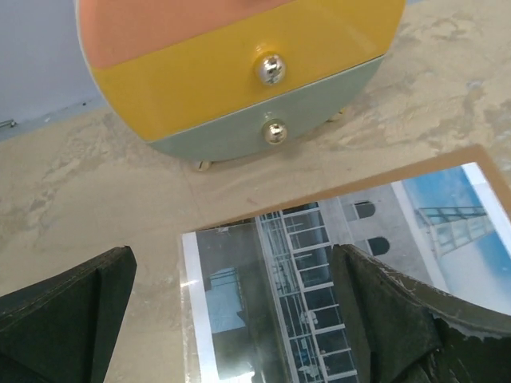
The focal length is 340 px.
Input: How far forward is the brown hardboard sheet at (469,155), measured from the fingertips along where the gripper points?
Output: Around 17.5 centimeters
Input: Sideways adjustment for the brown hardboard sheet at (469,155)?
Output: Right by 22.4 centimeters
